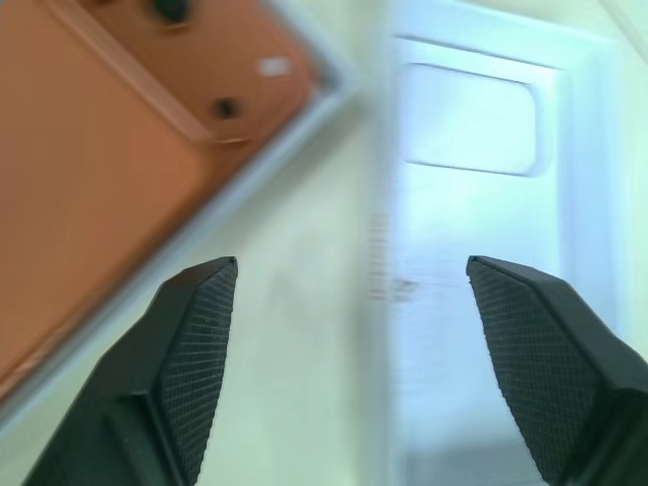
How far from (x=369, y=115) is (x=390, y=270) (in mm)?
67

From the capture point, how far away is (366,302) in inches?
6.41

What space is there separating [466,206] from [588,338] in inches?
4.87

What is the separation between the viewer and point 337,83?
167 millimetres

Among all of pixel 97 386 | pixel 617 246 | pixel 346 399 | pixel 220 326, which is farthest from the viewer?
pixel 617 246

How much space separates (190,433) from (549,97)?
222 mm

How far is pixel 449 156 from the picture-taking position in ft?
0.595

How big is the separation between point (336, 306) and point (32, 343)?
0.103m

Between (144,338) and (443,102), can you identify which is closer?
(144,338)

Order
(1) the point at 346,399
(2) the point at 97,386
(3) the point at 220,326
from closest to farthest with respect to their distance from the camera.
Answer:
(2) the point at 97,386
(3) the point at 220,326
(1) the point at 346,399

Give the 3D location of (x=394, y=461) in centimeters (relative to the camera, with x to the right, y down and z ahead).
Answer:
(3.0, 8.7, 15.8)

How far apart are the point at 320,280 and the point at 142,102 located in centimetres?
9.1

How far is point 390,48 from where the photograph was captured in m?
0.178

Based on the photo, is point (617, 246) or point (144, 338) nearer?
point (144, 338)

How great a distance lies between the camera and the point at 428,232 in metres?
0.174

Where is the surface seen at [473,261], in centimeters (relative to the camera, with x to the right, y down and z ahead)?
(4.0, 0.5, 10.2)

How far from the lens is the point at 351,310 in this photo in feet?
0.528

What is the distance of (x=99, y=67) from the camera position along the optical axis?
0.436 ft

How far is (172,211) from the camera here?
13.8 cm

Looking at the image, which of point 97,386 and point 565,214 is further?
point 565,214

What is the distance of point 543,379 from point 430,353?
9.9 cm

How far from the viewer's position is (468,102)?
7.40 inches

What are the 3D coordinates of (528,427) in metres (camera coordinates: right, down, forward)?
(0.040, 0.036, 0.076)
